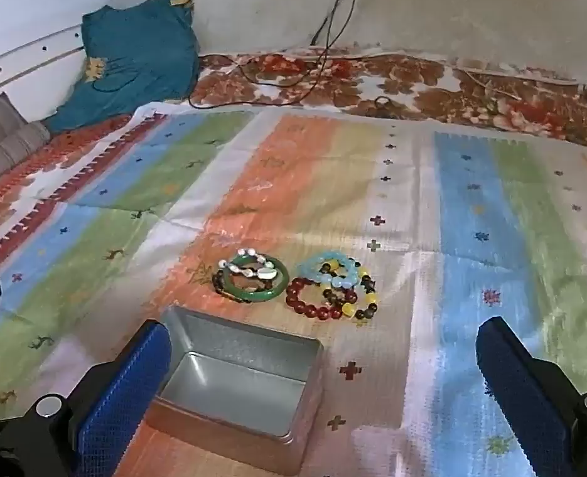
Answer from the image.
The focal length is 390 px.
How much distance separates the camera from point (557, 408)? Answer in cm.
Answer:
Roughly 6.2cm from the viewpoint.
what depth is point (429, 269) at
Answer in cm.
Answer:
Somewhere near 41.8cm.
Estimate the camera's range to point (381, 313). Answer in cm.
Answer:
The camera is 38.0cm from point (381, 313).
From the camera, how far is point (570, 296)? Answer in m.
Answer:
It's 0.363m away.
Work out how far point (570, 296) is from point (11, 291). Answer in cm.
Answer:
Roughly 70.8cm.
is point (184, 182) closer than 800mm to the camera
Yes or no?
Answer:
Yes.
